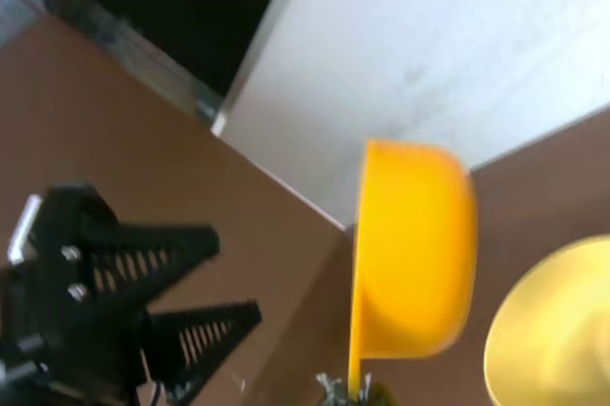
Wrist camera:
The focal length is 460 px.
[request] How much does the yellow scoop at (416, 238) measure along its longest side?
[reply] 5.0 cm
